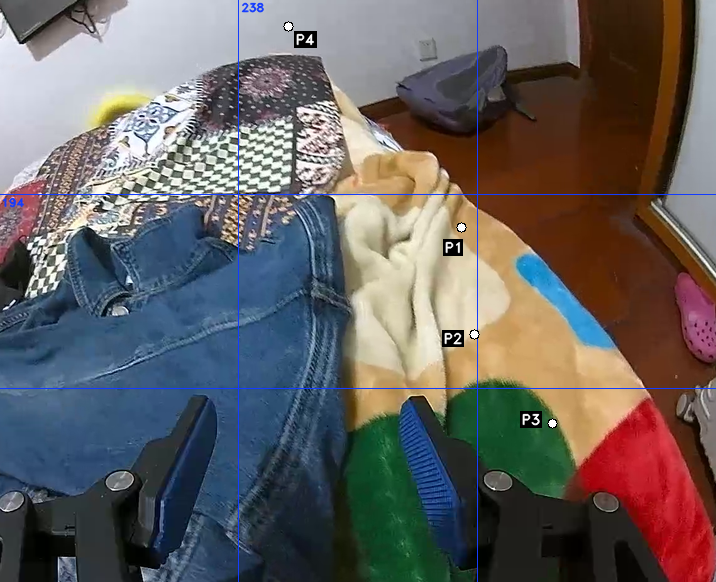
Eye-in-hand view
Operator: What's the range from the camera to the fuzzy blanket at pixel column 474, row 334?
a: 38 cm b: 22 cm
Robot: b
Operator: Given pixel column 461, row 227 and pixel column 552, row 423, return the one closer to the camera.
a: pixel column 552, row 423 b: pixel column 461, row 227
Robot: a
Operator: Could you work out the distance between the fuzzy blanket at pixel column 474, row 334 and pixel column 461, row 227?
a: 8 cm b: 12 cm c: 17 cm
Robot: b
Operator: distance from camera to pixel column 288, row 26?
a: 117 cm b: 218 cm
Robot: a
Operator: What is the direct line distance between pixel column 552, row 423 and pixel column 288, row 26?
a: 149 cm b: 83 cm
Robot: a
